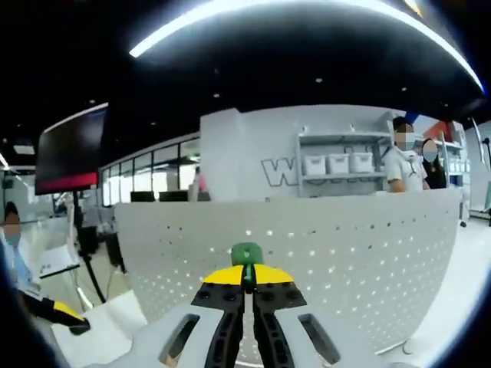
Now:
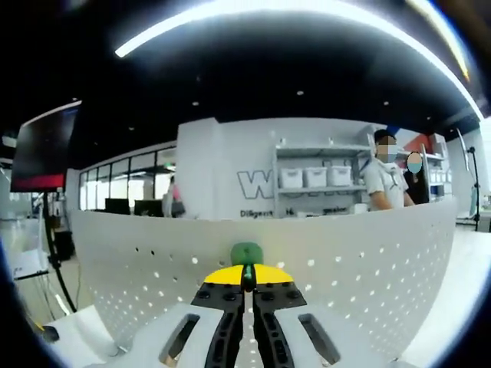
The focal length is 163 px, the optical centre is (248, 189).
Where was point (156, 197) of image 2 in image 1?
[182, 188]
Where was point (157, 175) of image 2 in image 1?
[181, 167]
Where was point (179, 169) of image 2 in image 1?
[204, 160]
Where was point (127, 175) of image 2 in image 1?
[151, 168]
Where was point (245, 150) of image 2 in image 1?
[268, 139]
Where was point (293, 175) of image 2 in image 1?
[316, 162]
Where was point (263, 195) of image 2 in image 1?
[287, 183]
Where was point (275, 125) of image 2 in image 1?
[297, 113]
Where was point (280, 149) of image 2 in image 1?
[303, 137]
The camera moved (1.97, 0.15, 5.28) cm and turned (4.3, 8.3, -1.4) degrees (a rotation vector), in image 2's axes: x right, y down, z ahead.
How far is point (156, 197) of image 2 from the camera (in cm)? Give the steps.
Match in image 1: (182, 188)
Lens distortion: too large to triangulate
Depth by eye: about 331.2 cm
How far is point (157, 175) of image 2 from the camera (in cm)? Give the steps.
Match in image 1: (181, 167)
Lens distortion: too large to triangulate
Depth by eye: about 336.9 cm
